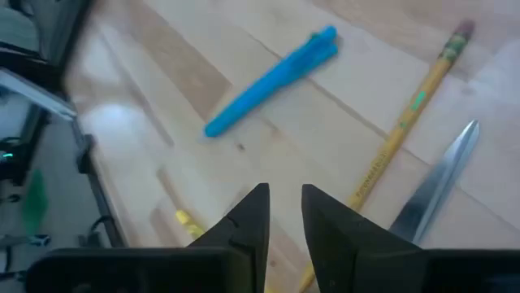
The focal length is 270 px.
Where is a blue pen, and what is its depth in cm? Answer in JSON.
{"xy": [318, 50], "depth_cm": 18.5}
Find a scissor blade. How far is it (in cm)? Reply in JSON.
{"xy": [409, 227], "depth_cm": 14.7}
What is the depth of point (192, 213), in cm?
25.5
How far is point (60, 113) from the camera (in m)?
0.468
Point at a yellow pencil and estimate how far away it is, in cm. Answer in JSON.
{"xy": [459, 39], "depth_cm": 14.3}
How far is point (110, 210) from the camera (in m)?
0.352
